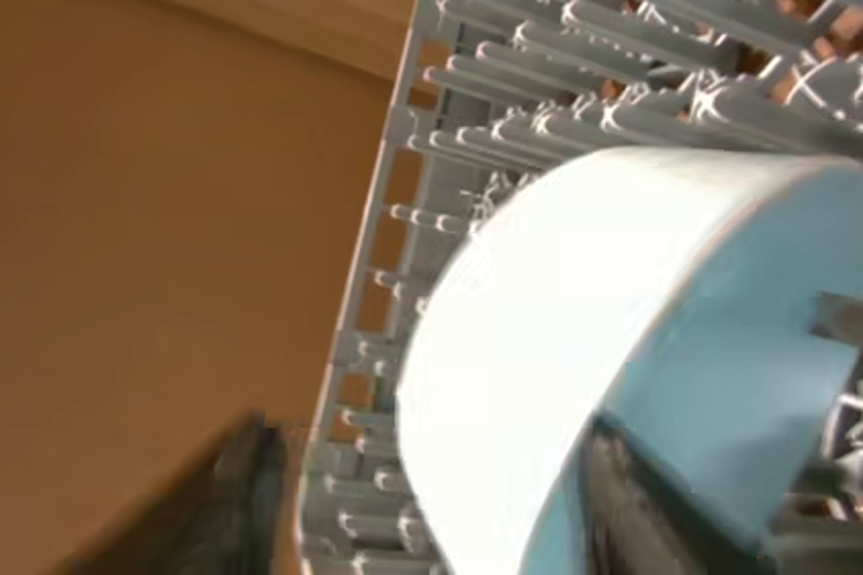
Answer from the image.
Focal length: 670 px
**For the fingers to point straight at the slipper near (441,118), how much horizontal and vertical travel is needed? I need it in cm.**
This photo doesn't show any slipper.

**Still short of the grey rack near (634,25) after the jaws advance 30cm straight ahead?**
no

